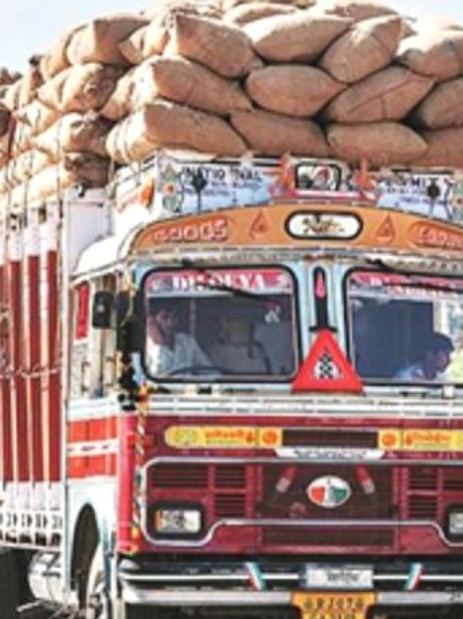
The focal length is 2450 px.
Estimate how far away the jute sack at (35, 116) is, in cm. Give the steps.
Opposite edges: (23, 106), (51, 126)
Physical size: about 24.7 cm
Size in pixels = sqrt((51 - 23)^2 + (126 - 106)^2) = 34 px
Distance from the camera = focal length * physical size / size in pixels = 2450 * 24.7 / 34 = 1779.9 cm
